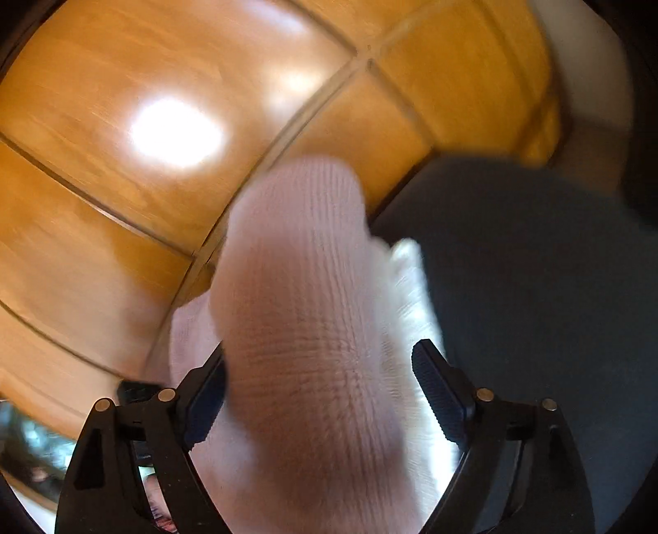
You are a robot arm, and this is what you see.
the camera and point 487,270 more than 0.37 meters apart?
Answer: no
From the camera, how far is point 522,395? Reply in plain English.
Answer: Measured from the camera, point 522,395 is 0.142 meters away.
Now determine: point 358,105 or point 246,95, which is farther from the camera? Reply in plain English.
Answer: Of the two, point 358,105 and point 246,95, the farther is point 358,105.
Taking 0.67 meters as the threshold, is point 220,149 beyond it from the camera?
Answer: no
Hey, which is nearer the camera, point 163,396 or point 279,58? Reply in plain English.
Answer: Comparing point 163,396 and point 279,58, the smaller distance from the camera belongs to point 163,396.
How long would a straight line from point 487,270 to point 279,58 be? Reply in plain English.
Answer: The straight-line distance between point 487,270 and point 279,58 is 0.368 meters.
